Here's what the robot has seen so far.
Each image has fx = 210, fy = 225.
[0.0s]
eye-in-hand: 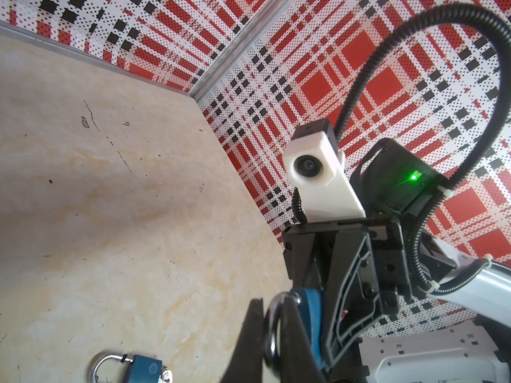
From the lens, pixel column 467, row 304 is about 23.9cm away.
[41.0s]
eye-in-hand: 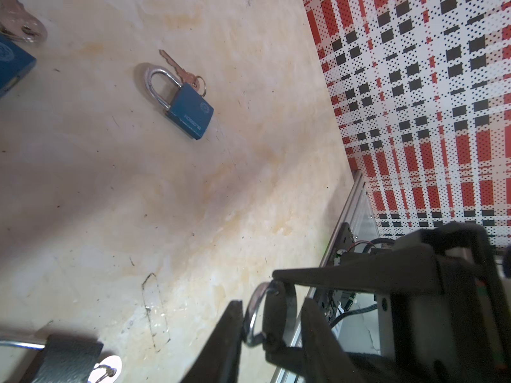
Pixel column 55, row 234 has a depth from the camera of 14.2cm.
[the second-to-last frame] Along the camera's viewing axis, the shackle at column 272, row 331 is 7.7cm out.
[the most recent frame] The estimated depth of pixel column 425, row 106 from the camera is 45.4cm.
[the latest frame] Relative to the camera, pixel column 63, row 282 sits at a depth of 14.3cm.
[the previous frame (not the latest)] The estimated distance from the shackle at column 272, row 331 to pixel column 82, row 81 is 53.1cm.
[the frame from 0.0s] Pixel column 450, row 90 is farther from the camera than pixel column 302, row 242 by 32.3cm.
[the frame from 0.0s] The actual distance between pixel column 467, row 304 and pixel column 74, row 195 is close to 52.1cm.
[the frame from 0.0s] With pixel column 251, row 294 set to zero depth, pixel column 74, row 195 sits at -15.5cm.
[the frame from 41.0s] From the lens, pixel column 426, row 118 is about 46.4cm away.
